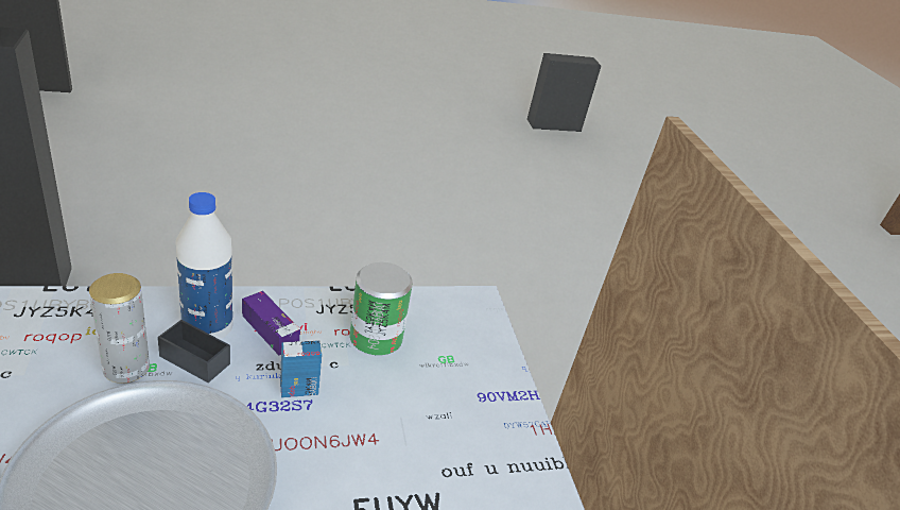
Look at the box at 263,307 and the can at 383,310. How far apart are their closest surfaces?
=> ~0.069 metres
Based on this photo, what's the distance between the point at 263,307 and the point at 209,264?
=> ~0.119 metres
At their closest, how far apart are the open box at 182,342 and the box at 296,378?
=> ~0.071 metres
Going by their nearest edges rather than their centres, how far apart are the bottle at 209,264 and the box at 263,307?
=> ~0.015 metres
